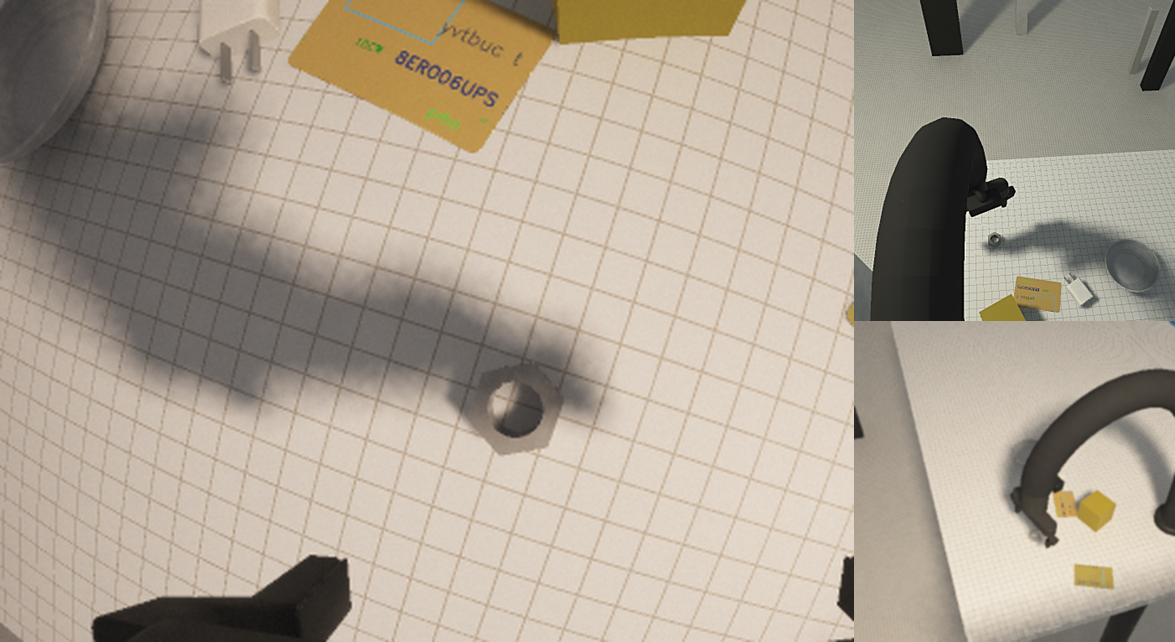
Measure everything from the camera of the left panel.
(1) Is the plug @ x=240, y=4 nearer than 400 millimetres to the camera or not? Yes or no?
Solution: Yes.
(2) Is the distance from the camera to the bowl @ x=32, y=62 smaller than the distance from the camera to pixel x=652, y=143? Yes or no?
Solution: No.
(3) Estimate the distance between the camera and the nut @ x=503, y=438. Roughly is fine. Spell it out.
Solution: One hundred seventy-four millimetres.
(4) For the log: distance between pixel x=299, y=345 and the bowl @ x=32, y=62? Roughly is fine. Spell it out.
Solution: Two hundred twenty millimetres.
(5) What is the depth value of pixel x=299, y=345? Roughly is fine. Spell it out.
Solution: Two hundred five millimetres.
(6) What depth would a depth sensor at the camera report for pixel x=712, y=507? Roughly is fine. Spell it out.
Solution: One hundred seventy millimetres.
